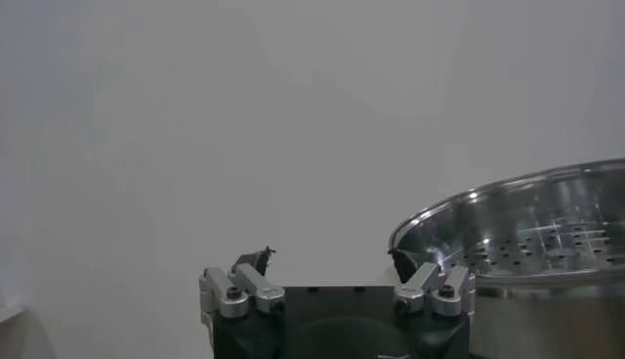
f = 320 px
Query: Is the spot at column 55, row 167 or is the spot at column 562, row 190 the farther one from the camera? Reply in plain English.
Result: That would be the spot at column 55, row 167.
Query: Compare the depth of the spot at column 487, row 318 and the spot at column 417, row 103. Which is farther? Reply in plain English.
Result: The spot at column 417, row 103 is more distant.
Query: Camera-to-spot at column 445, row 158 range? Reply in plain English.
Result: The spot at column 445, row 158 sits about 0.575 meters away.
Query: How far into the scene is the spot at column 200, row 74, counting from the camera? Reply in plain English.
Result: I'd estimate 0.550 meters.
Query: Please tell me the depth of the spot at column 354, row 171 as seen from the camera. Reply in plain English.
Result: It's roughly 0.571 meters from the lens.
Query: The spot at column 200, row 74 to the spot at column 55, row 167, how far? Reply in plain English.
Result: About 0.306 meters, straight-line.
